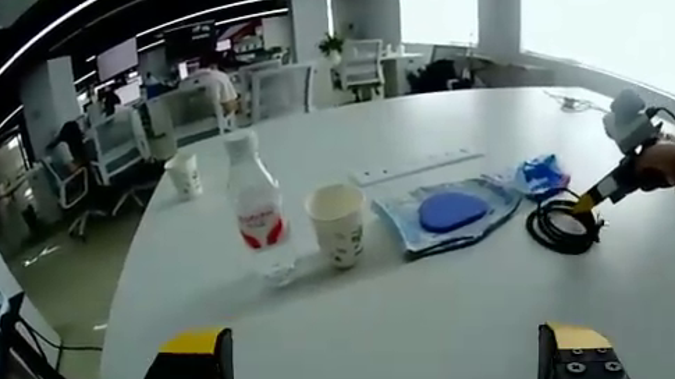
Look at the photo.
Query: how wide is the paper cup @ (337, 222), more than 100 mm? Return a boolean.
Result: false
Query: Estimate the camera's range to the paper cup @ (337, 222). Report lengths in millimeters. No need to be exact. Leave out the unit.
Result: 301
